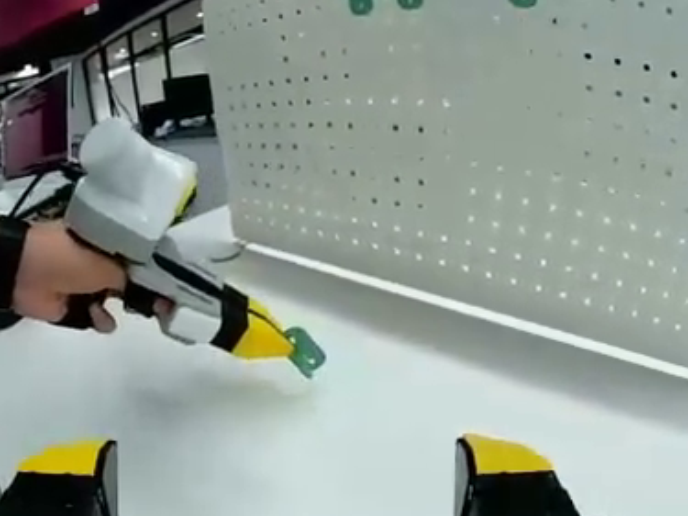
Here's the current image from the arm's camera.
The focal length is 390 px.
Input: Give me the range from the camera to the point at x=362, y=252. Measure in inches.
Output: roughly 17 in
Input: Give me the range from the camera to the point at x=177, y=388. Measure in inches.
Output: roughly 12 in
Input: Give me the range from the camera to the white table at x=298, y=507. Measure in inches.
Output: roughly 8 in
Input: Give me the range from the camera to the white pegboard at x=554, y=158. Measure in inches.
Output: roughly 11 in
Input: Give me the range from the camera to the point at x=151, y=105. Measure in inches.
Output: roughly 100 in
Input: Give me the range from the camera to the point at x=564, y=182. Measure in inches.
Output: roughly 11 in
